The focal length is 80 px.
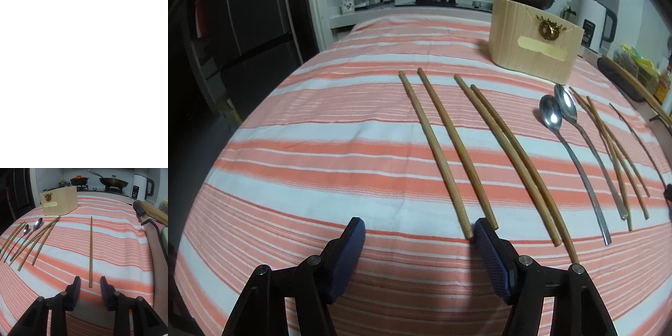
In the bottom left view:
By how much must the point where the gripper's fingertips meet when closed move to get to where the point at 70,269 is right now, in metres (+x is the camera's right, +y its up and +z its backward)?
(-0.035, 0.014, -0.013)

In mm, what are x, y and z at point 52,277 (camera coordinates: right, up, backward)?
(-57, -45, -130)

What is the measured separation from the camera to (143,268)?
0.117 metres

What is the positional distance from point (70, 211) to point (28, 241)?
227mm

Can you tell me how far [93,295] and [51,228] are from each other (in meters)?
0.230

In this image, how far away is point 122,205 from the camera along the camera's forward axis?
15.78 inches

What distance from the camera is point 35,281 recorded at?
0.408 feet

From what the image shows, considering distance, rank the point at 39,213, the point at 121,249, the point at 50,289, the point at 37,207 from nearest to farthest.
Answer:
the point at 50,289 → the point at 121,249 → the point at 39,213 → the point at 37,207

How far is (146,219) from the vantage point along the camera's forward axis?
0.182 m

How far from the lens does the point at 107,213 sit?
0.295 m

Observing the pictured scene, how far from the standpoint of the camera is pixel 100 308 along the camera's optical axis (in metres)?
0.090

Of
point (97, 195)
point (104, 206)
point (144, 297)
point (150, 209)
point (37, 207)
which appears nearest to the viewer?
point (144, 297)

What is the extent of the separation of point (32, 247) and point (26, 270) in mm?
70

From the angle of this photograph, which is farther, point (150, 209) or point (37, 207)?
point (37, 207)

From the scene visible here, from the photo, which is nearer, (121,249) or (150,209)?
(121,249)

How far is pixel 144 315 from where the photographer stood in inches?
1.39

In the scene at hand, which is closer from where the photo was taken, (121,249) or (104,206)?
(121,249)

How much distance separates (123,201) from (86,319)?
701mm

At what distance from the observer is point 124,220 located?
0.239m

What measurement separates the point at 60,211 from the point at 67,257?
0.246 meters

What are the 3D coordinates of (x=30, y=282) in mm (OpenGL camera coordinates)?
(-107, -57, -123)

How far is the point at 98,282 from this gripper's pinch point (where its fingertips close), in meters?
0.014

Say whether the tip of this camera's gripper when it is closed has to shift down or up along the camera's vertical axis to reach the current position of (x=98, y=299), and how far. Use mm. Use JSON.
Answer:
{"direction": "down", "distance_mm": 24}

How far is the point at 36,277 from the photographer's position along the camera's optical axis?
13.1 cm

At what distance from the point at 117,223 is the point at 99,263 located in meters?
0.168

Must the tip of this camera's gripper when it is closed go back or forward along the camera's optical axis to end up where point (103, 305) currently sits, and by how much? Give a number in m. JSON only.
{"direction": "back", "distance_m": 0.034}

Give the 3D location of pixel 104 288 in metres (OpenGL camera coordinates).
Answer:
(0.025, -0.045, -0.088)
